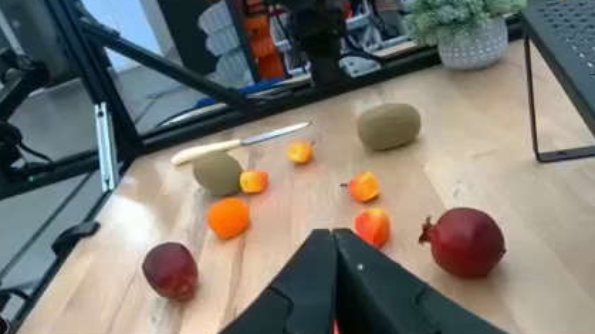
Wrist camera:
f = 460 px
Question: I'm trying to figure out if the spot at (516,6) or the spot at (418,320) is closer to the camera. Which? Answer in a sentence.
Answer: Of the spot at (516,6) and the spot at (418,320), the one in front from the camera's view is the spot at (418,320).

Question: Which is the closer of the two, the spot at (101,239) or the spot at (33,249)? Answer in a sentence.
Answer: From the camera's viewpoint, the closer of the spot at (101,239) and the spot at (33,249) is the spot at (101,239).

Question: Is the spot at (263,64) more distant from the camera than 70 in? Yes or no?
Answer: yes

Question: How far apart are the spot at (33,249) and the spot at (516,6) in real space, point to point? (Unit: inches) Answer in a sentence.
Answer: The estimated distance from the spot at (516,6) to the spot at (33,249) is 112.5 in.

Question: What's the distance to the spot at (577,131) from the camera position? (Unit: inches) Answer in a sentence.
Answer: Seen from the camera, the spot at (577,131) lies at a depth of 17.3 in.

